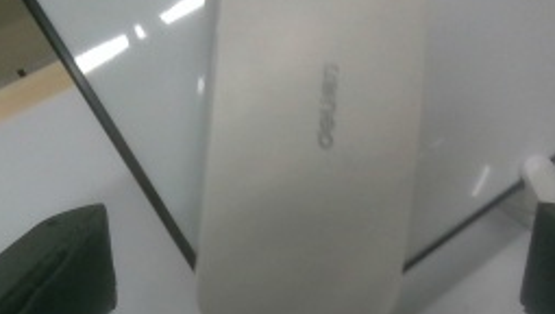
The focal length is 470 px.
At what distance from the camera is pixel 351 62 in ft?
0.446

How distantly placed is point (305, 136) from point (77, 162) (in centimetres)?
21.0

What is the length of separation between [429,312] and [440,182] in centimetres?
5.3

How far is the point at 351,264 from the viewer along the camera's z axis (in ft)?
0.451

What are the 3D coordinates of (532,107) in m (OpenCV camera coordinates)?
(0.100, -0.019, 0.188)

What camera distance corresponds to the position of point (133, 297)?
218mm

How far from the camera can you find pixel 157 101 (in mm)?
148

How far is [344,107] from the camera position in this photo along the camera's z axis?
135 millimetres

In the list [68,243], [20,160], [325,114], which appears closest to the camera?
[68,243]

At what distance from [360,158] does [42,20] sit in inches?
3.99

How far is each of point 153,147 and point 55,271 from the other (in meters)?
0.079

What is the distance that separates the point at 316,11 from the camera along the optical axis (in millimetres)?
136

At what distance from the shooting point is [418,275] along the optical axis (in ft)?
0.642

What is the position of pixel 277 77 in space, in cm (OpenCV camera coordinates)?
(0.0, -2.2, 13.2)

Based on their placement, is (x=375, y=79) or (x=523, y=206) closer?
(x=375, y=79)

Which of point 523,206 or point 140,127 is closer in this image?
point 140,127

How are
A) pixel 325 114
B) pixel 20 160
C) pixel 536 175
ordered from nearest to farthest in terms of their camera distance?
pixel 325 114 → pixel 536 175 → pixel 20 160

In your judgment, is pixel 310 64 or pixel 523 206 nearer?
pixel 310 64

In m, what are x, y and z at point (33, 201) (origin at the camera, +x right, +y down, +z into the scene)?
(-0.146, 0.027, 0.278)

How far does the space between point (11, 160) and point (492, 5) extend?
11.53 inches

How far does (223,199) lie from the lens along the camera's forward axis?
0.428 ft

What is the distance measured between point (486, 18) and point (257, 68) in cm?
10.0

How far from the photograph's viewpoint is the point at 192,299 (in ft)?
0.693
